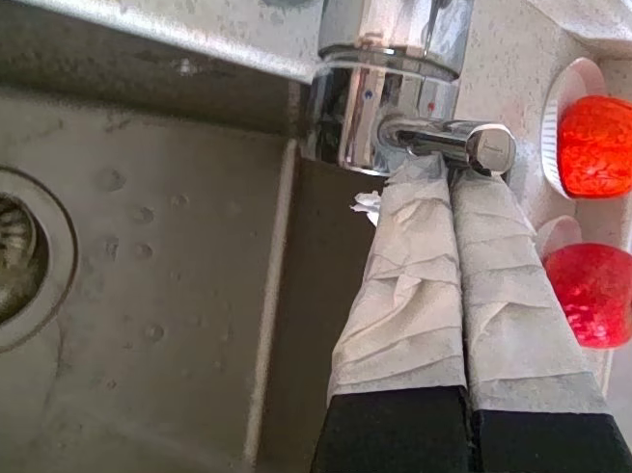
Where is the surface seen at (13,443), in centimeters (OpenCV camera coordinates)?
(-19.8, 13.7, 44.5)

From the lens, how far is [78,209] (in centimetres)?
45.2

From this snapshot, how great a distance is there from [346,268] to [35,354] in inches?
9.28

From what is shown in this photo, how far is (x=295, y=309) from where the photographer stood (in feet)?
1.872

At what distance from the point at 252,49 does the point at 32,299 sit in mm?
269

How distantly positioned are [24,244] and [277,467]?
11.76 inches

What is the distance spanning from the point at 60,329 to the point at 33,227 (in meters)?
0.074

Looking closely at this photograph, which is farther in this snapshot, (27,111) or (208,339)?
(208,339)

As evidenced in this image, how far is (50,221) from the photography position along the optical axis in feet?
1.442

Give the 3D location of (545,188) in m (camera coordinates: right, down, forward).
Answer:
(0.177, -0.037, 0.466)

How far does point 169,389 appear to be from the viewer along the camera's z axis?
532mm

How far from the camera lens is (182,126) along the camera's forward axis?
0.498 meters

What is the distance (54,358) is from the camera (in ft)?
1.497

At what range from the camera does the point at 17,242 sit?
427 mm

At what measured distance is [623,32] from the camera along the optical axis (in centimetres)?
44.7

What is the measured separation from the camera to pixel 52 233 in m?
0.442

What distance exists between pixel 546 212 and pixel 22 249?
0.371m

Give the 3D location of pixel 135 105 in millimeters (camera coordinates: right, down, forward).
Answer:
(-125, -93, 451)

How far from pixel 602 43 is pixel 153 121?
353 mm
